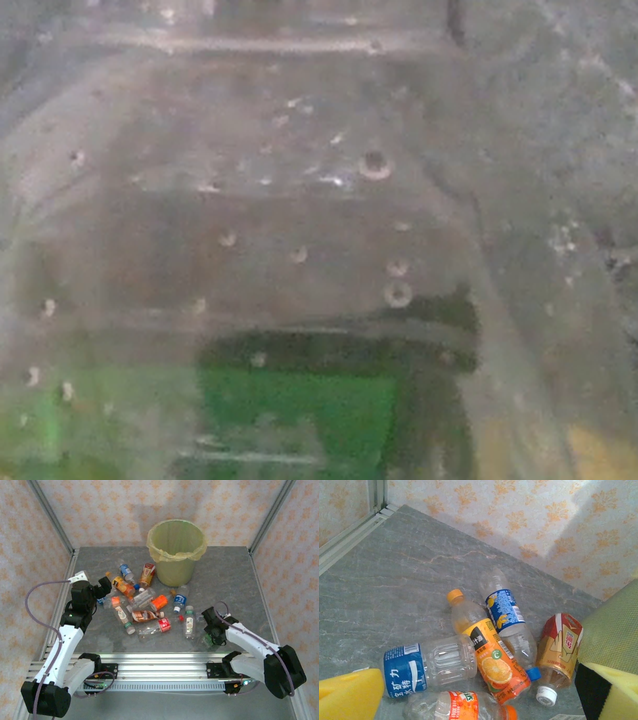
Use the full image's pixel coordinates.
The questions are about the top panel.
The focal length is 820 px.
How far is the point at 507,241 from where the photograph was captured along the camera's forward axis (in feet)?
0.310

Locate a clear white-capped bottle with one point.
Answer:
(241, 339)

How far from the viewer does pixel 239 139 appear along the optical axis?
83 millimetres

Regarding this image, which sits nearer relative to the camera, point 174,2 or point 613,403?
point 174,2

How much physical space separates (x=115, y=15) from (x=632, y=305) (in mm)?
69

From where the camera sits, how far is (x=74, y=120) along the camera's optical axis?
0.287 ft

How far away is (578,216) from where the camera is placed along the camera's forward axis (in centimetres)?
9.9

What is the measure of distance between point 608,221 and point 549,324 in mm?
14

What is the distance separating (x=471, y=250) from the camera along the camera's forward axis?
0.090m

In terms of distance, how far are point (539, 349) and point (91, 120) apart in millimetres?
56

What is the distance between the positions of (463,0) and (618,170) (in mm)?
27

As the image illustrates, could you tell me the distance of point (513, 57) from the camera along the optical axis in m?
0.094

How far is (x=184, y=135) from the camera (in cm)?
8.4

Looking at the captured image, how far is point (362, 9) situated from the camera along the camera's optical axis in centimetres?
8.3

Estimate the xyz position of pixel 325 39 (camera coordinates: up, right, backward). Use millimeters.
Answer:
(21, 1, -83)

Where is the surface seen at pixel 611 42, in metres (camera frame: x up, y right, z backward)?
(0.022, 0.033, -0.094)
